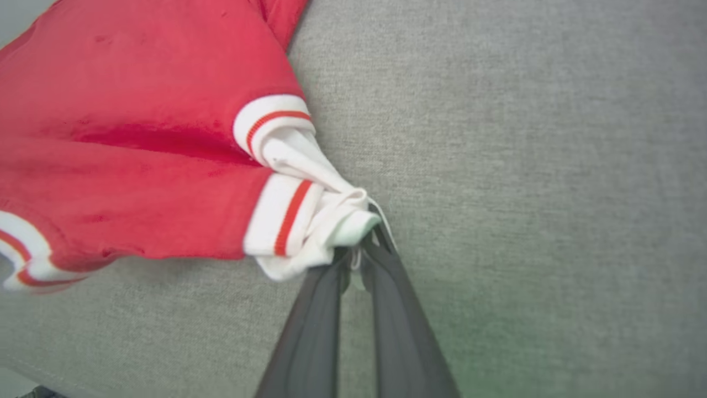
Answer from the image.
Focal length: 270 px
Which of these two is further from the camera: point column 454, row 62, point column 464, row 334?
Point column 454, row 62 is farther.
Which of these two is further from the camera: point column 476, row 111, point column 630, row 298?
Point column 476, row 111 is farther.
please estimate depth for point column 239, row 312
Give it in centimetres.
It's roughly 11.5 centimetres from the lens.
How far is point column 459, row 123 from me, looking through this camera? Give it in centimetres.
Looks like 12.3 centimetres.
